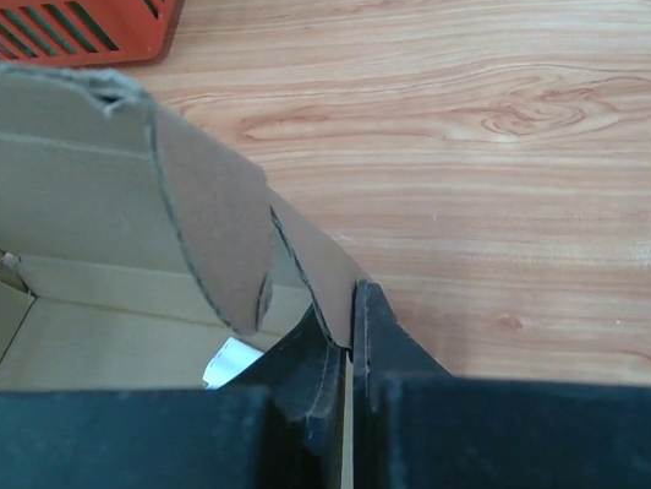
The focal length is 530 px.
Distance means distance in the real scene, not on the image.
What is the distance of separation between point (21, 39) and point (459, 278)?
28.0 cm

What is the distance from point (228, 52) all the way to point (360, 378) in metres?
0.274

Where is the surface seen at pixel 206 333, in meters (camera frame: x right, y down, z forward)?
(-0.054, 0.041, 0.242)

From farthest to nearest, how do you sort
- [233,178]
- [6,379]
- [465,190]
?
1. [6,379]
2. [465,190]
3. [233,178]

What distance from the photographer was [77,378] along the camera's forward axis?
25.2cm

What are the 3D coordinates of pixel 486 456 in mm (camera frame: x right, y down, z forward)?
(10, 13, 31)

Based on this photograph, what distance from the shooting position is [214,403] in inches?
1.34

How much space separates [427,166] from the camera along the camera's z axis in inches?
9.79

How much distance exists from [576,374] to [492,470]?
0.629ft

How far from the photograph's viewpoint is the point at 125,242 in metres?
0.197

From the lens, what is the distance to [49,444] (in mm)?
33

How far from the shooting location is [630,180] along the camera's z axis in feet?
0.722

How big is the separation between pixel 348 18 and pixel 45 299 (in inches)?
8.73

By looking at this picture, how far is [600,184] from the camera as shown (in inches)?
8.78

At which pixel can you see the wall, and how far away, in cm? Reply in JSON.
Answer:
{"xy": [317, 261], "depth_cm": 12.0}

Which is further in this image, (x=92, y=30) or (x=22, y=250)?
(x=92, y=30)

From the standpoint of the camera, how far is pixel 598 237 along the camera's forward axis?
21.5cm

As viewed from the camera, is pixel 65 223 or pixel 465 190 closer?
pixel 65 223
